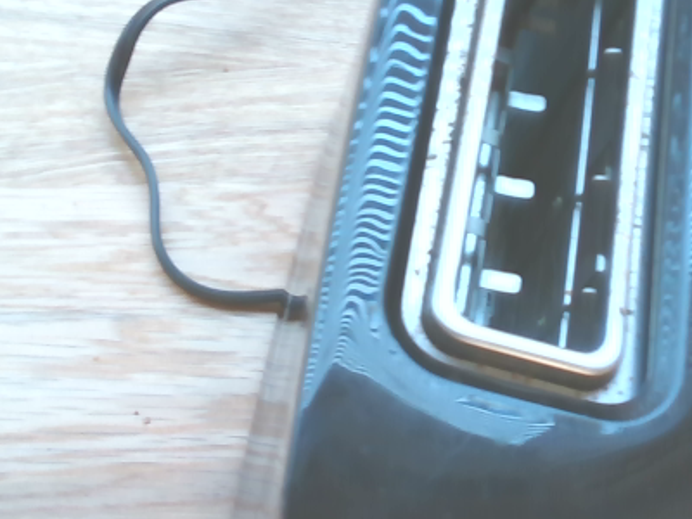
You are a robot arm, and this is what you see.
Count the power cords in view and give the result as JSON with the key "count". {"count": 1}
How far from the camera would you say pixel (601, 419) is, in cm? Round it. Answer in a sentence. It's 20 centimetres away.
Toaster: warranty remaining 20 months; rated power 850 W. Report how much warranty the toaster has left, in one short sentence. The toaster has 20 months of warranty left.
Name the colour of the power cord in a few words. Black or dark grey
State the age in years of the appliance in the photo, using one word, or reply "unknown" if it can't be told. Unknown
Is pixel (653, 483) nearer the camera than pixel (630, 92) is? yes
